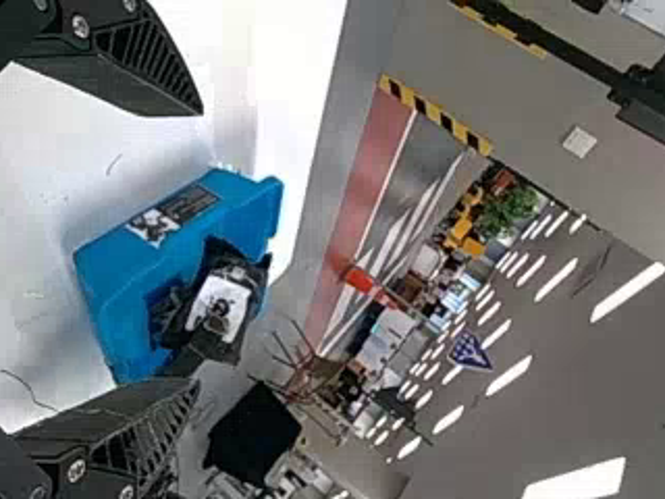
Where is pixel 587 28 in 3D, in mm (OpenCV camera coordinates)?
(1264, -1102, 2126)

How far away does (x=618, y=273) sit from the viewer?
4.821 metres

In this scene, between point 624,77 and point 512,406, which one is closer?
point 624,77

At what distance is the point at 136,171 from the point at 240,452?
459.7 cm

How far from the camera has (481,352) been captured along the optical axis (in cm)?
469.3

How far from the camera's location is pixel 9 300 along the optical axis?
1.317ft

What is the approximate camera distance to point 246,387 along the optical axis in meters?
4.675

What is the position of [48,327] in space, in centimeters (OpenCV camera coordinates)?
(-28.0, 7.7, 46.3)

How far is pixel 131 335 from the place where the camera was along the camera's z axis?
575 mm

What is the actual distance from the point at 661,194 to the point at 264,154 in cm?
222.3

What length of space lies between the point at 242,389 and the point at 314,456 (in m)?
2.911

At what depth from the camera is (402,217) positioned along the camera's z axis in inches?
228.52

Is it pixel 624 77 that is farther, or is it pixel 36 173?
pixel 624 77

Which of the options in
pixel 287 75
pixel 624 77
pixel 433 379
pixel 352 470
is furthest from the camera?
pixel 433 379

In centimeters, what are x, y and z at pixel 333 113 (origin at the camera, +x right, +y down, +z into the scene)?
(1.0, -75.6, 249.9)

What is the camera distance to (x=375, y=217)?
4.689 meters

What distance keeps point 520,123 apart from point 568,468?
2796 millimetres

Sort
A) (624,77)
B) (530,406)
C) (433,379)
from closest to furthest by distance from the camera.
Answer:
(624,77), (530,406), (433,379)

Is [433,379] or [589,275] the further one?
[433,379]

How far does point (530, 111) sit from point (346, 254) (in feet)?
8.962

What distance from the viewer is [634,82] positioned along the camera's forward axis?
1.256 m

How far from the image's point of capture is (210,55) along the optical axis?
41.2cm

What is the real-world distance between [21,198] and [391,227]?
5484 millimetres
